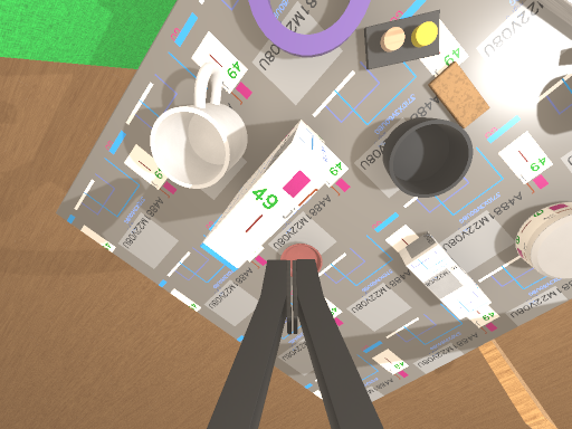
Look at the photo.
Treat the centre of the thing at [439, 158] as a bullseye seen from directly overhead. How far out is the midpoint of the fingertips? 4.8 inches
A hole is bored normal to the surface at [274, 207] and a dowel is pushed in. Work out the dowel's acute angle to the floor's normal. 0°
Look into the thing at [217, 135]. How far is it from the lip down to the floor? 2.9 inches
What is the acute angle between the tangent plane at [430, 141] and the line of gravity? 90°
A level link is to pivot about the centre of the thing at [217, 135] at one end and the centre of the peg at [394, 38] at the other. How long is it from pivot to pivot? 7.9 inches
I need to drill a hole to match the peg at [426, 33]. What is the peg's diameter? 0.7 inches
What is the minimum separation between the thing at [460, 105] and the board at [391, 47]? 0.6 inches
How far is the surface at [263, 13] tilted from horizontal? 0°
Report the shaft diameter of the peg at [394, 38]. 0.7 inches
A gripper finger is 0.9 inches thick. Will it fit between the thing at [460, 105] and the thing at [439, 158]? no
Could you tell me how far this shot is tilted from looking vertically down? 25°
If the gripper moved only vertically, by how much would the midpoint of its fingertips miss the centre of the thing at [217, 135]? 4.2 inches
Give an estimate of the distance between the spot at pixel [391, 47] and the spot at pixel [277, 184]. 6.8 inches
